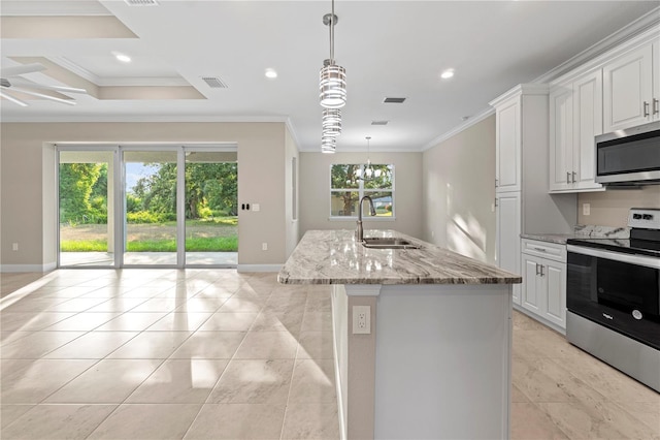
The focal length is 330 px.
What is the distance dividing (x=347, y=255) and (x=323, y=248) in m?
0.34

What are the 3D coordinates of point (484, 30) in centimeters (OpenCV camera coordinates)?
(138, -169, 294)

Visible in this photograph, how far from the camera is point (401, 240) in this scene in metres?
2.90

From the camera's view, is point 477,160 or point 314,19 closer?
point 314,19

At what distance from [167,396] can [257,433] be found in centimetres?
71

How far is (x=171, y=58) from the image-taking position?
3.61m

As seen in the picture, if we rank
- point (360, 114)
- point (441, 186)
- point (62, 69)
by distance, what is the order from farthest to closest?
point (441, 186), point (360, 114), point (62, 69)

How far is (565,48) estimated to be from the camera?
3232 mm

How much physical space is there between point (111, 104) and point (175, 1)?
11.1ft

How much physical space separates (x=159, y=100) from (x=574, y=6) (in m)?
5.09

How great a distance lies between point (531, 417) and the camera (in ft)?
5.97

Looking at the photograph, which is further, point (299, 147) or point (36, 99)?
point (299, 147)

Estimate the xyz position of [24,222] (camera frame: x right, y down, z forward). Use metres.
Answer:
(-5.44, 0.05, 5.85)

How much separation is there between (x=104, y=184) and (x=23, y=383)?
4842 mm

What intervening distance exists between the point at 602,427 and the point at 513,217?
2.33 m

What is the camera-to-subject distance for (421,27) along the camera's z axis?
291cm

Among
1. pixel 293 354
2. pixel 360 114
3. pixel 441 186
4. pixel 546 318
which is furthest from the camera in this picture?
pixel 441 186

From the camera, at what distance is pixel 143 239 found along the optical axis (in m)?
6.19

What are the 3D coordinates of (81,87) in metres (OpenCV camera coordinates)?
(-3.49, -1.86, 4.62)

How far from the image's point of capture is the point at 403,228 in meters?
9.05

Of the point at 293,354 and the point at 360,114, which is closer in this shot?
the point at 293,354

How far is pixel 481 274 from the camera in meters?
1.39

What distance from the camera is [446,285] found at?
143 cm
